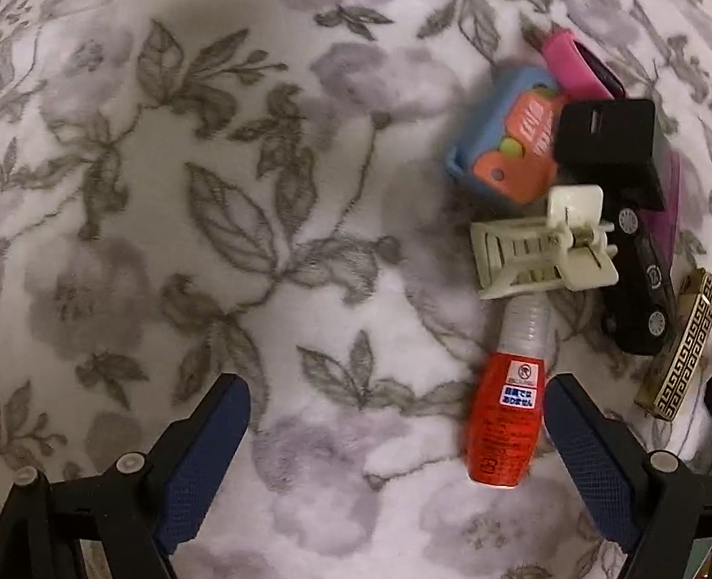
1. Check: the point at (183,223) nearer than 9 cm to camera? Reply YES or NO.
NO
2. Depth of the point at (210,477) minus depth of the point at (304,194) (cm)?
about -7.2 cm
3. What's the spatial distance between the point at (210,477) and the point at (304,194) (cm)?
about 11.0 cm
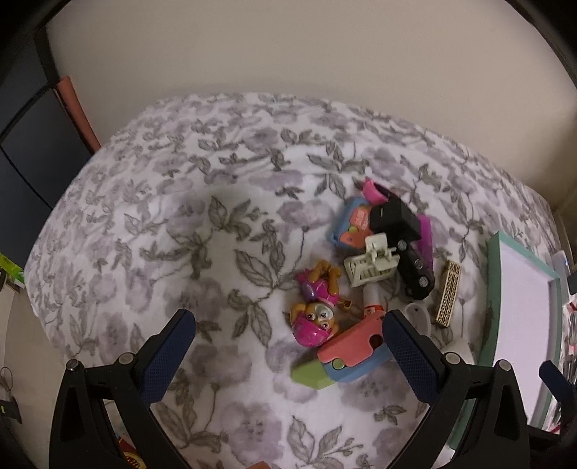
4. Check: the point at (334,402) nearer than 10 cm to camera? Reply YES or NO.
NO
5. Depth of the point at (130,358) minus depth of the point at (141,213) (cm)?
about -22.0 cm
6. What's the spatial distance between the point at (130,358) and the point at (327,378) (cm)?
about 15.4 cm
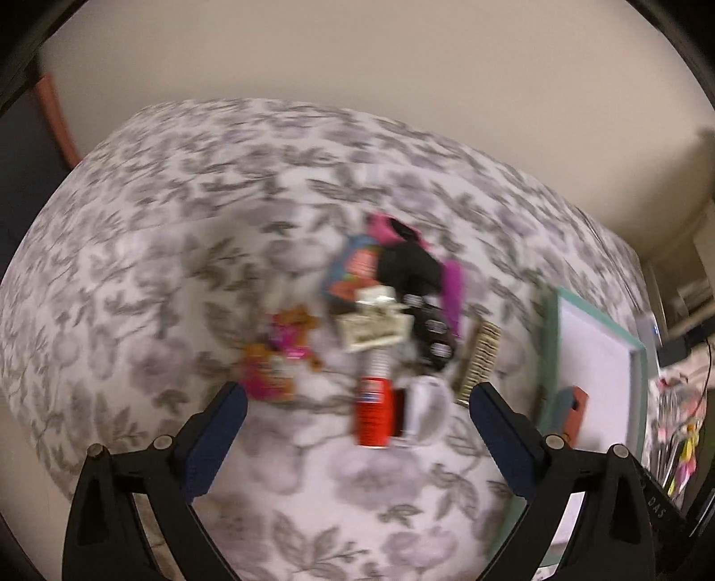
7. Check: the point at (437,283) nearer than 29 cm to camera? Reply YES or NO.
YES
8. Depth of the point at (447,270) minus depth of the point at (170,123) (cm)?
about -9.8 cm
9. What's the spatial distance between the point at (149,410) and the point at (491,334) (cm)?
about 31.1 cm
